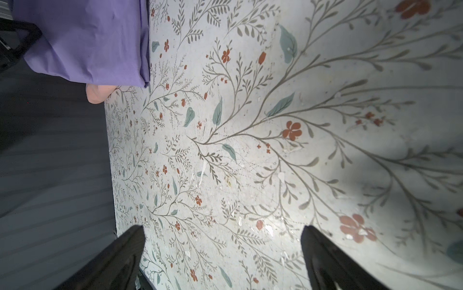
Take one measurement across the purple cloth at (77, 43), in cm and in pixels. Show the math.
Actual size ≈ 19.8 cm
Endpoints: (35, 43), (148, 43)
Size in the image = 148 - 35 = 113 px
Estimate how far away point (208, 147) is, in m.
0.212
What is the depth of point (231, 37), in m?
0.173
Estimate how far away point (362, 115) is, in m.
0.104
